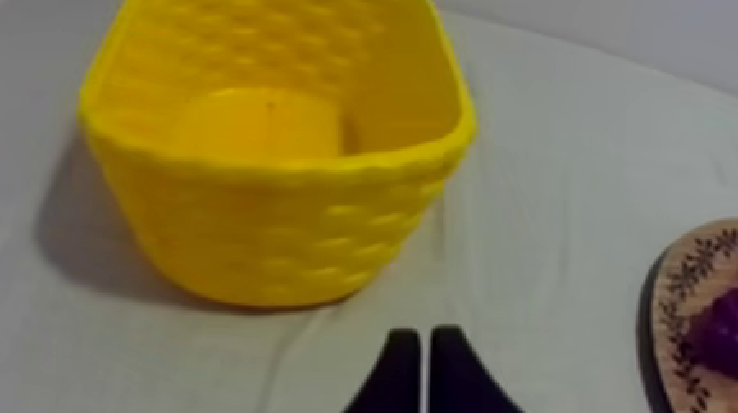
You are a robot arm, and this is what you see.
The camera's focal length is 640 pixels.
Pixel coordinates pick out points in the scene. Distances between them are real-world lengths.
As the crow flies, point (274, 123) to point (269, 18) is 79 millimetres.
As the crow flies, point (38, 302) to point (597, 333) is 334 millimetres.
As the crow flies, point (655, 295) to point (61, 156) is 420 millimetres.
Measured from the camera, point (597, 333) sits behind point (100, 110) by 85 millimetres.
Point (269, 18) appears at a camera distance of 455 millimetres.
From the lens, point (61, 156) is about 415 millimetres away.
